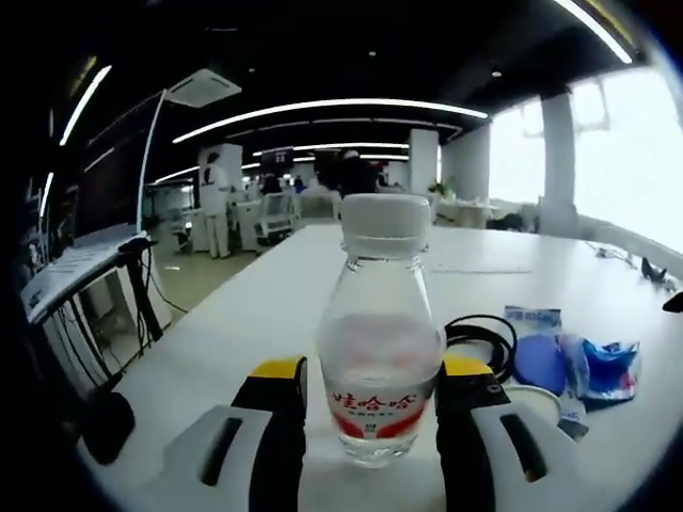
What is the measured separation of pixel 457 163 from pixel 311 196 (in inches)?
184.74

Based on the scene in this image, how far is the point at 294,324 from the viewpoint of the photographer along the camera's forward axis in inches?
11.73

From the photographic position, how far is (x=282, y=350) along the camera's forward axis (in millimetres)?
244

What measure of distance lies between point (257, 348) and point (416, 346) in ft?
0.771

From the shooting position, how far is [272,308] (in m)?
0.336

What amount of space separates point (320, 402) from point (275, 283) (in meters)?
0.300

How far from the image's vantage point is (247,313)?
31.7cm

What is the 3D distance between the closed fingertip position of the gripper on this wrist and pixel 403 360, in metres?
0.052

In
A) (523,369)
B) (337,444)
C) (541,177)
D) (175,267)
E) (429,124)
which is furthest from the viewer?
(429,124)

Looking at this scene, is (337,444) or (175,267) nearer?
(337,444)

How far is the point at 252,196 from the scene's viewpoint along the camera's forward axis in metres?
3.160

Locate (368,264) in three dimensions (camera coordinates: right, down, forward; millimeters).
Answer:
(2, 1, 80)

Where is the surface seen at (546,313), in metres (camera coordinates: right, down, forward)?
(0.274, 0.077, 0.250)

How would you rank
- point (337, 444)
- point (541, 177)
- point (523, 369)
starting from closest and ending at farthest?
1. point (337, 444)
2. point (523, 369)
3. point (541, 177)

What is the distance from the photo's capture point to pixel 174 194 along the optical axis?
10.689 ft

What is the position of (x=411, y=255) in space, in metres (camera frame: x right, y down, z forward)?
(0.017, -0.002, 0.081)

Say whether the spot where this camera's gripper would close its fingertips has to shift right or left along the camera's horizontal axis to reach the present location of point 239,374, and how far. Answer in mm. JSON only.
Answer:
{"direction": "left", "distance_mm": 132}

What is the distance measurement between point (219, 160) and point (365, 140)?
3.794 metres

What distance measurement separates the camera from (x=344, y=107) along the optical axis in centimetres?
409.3

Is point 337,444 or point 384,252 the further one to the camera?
point 337,444

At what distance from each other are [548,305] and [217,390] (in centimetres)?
52.1

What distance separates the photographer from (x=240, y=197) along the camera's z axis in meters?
3.165

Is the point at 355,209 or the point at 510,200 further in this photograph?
the point at 510,200

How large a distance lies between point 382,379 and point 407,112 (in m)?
5.562

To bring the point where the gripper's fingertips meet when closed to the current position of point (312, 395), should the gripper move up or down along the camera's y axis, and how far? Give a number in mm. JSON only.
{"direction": "down", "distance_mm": 77}

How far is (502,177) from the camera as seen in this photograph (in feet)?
11.207

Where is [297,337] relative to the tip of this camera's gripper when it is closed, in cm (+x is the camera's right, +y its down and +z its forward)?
(-8.3, 4.7, 14.7)
